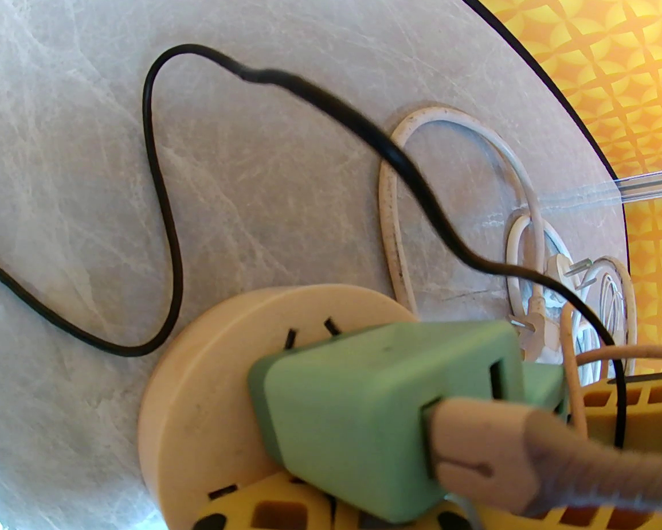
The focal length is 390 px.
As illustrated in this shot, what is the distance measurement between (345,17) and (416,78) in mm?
49

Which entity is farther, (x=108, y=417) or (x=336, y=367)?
(x=108, y=417)

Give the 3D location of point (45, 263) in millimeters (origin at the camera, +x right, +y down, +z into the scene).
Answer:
(-77, -1, 82)

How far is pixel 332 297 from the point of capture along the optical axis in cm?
9.8

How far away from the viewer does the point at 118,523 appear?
0.267 feet

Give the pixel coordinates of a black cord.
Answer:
(356, 120)

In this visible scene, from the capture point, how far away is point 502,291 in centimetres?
20.3

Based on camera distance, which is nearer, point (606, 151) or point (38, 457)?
point (38, 457)

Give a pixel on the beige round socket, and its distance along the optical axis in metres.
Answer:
[199, 377], 0.077 metres

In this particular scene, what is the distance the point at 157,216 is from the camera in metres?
0.102

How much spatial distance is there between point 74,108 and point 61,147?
0.044 ft

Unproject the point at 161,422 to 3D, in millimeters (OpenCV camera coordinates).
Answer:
(-37, 34, 73)

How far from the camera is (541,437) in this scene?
3.9 cm

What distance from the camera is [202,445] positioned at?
0.075 metres

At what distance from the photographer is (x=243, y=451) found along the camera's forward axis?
0.080 metres

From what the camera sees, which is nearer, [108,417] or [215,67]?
[108,417]

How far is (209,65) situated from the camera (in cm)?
11.5

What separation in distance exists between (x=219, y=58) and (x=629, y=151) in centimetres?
60.8

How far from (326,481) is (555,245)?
0.881 feet

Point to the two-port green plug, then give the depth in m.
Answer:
(365, 411), 0.049 m
